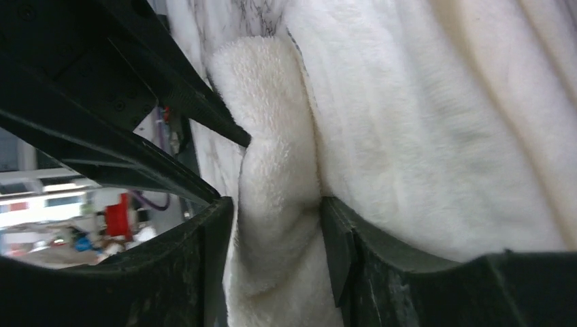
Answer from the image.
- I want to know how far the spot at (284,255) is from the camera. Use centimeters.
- 14 cm
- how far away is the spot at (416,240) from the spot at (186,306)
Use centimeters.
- 8 cm
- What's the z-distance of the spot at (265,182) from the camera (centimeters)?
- 13 cm
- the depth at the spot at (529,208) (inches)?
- 3 in
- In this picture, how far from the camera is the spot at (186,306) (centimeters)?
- 9 cm
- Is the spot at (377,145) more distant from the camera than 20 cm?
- nope
